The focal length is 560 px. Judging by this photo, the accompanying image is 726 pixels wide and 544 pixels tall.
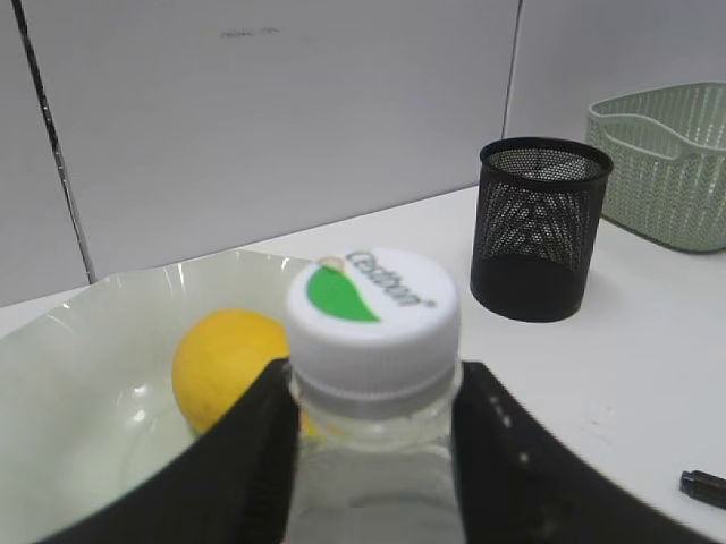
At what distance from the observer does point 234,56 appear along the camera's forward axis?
1.277ft

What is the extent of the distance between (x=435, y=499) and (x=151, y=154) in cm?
34.8

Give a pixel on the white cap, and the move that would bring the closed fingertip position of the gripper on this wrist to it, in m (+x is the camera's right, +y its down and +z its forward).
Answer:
[373,309], offset (-0.001, -0.022, -0.030)

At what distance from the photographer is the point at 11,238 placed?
36.9cm

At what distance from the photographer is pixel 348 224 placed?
1.576 feet

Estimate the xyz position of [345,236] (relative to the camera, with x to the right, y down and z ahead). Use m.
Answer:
(-0.015, -0.013, 0.464)

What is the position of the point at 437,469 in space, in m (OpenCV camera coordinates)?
(0.013, 0.040, 0.102)

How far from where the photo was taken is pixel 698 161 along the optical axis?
39.9 cm

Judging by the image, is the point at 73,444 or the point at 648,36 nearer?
the point at 73,444

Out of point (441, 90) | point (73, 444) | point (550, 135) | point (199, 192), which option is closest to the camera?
point (73, 444)

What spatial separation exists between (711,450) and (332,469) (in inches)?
9.90

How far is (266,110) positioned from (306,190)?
3.02 inches

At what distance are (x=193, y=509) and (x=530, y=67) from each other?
55.0 cm

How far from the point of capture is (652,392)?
1.009 feet

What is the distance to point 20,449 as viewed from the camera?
24.1cm

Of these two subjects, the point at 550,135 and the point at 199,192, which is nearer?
the point at 199,192

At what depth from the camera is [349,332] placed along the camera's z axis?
87 mm

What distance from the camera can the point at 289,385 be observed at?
103 mm
